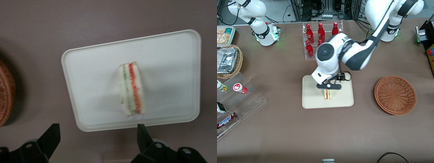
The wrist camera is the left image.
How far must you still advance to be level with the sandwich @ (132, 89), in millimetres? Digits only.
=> 169
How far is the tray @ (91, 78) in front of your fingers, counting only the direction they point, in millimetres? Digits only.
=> 237
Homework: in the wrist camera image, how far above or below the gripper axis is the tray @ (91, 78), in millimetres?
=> 30 up
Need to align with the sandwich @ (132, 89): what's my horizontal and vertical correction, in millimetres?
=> 71 right and 10 up
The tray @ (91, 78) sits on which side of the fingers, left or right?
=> left
